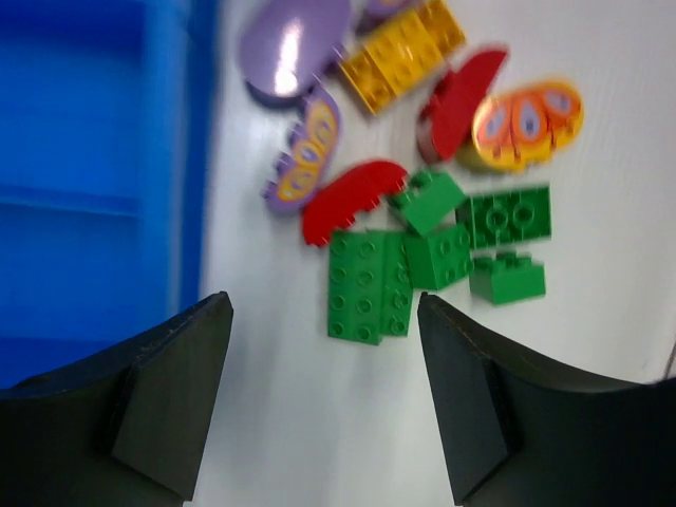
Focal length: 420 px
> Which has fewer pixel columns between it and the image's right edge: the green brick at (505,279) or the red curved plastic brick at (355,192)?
the green brick
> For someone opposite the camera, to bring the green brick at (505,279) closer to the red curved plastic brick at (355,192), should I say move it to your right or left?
right
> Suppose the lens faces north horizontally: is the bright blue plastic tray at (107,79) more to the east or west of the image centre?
west
